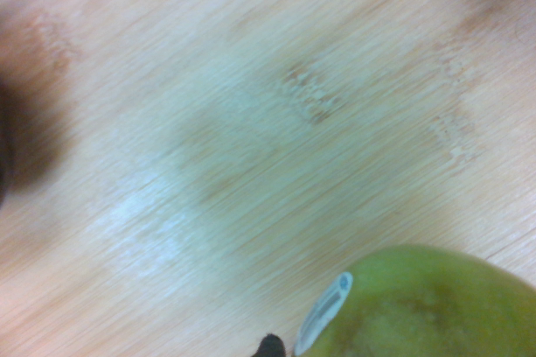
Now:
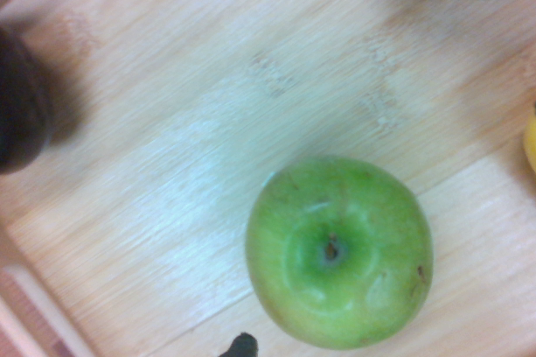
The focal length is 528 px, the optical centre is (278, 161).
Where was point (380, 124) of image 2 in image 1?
[454, 157]
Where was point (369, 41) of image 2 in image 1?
[440, 50]
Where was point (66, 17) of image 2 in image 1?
[34, 20]
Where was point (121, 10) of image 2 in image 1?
[111, 9]
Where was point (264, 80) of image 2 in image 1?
[302, 100]
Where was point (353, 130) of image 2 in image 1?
[419, 164]
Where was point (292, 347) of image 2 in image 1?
out of view
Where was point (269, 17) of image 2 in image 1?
[310, 19]
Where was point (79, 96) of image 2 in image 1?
[54, 124]
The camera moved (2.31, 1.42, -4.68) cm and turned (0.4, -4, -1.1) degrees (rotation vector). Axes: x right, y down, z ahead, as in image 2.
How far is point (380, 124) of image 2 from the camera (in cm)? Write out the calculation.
Match in image 1: (454, 157)
Lens distortion: small
Corrected for the turn = (454, 157) rotated by (-0.4, 4, 1.1) degrees = (496, 164)
Disparity in x = 496 - 380 = 116 px
Pixels from centre = 496 - 278 = 218 px
Depth = (focal length × move right - pixels from centre × move ahead) / disparity = (528 × 2.31 - 218 × (-4.68)) / 116 = (1219.68 - (-1020.24)) / 116 = 2239.92 / 116 = 19.3 cm
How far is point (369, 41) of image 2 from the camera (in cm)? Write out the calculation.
Match in image 1: (440, 50)
Lens distortion: small
Corrected for the turn = (440, 50) rotated by (-0.4, 4, 1.1) degrees = (483, 55)
Disparity in x = 483 - 369 = 114 px
Pixels from centre = 483 - 278 = 205 px
Depth = (focal length × move right - pixels from centre × move ahead) / disparity = (528 × 2.31 - 205 × (-4.68)) / 114 = (1219.68 - (-959.4)) / 114 = 2179.08 / 114 = 19.1 cm
